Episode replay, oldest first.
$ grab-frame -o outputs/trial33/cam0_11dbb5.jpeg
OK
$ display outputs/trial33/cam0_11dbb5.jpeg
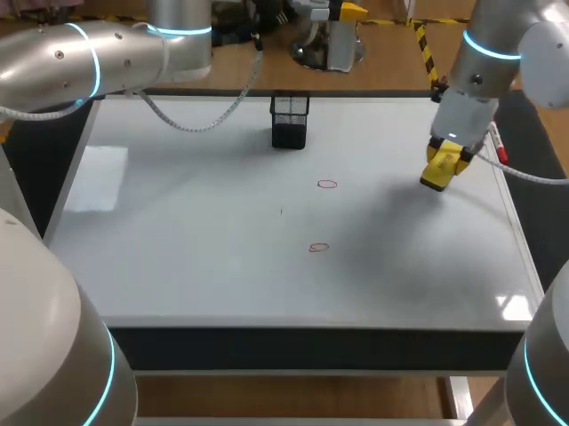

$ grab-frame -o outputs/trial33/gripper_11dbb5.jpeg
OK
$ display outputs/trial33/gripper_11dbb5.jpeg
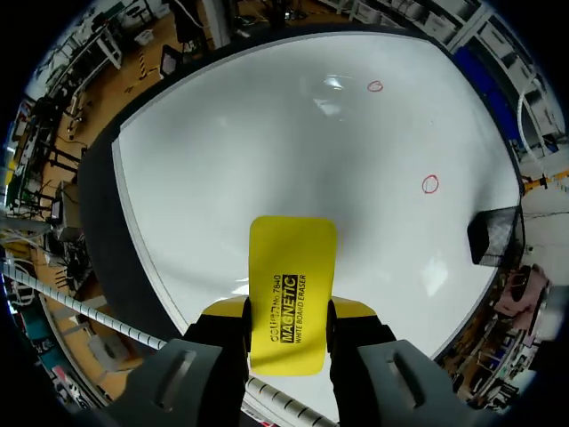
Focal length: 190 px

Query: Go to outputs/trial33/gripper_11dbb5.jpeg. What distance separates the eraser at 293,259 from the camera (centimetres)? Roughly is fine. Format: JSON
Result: {"value_cm": 9}
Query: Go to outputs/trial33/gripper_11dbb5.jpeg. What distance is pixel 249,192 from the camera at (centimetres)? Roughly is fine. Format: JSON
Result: {"value_cm": 18}
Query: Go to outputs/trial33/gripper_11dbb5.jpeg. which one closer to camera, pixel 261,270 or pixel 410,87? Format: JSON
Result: {"value": "pixel 261,270"}
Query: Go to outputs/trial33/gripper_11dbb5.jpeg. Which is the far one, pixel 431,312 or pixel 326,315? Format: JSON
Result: {"value": "pixel 431,312"}
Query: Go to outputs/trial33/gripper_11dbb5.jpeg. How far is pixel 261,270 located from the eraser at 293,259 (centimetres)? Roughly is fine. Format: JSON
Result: {"value_cm": 2}
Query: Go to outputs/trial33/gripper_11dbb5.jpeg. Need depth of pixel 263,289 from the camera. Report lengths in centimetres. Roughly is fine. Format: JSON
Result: {"value_cm": 9}
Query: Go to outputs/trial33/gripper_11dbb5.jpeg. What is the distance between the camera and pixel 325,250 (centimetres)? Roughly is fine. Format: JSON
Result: {"value_cm": 10}
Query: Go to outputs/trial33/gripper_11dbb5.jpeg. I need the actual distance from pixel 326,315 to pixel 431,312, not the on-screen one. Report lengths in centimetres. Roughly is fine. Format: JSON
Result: {"value_cm": 22}
